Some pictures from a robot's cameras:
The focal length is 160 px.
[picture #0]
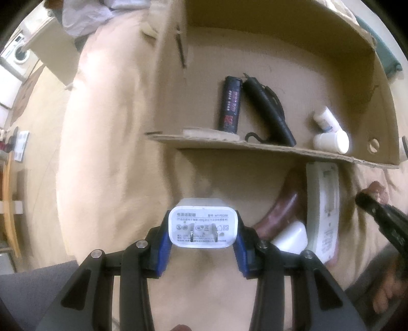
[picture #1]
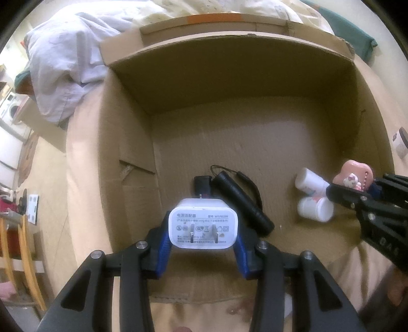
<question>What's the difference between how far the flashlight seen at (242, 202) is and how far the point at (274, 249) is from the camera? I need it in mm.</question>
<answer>The gap is 85mm.</answer>
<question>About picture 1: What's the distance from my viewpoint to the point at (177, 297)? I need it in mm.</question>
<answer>Looks like 76mm.</answer>
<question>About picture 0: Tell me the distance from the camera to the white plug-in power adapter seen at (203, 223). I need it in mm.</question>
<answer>The white plug-in power adapter seen at (203, 223) sits about 86mm away.</answer>
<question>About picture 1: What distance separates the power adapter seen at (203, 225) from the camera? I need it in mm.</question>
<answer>It's about 86mm away.</answer>
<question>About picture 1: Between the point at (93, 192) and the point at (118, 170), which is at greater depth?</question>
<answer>My answer is the point at (93, 192).</answer>
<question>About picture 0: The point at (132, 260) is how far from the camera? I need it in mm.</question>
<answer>63mm or so.</answer>
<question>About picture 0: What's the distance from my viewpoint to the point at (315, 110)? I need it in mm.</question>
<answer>Approximately 156mm.</answer>
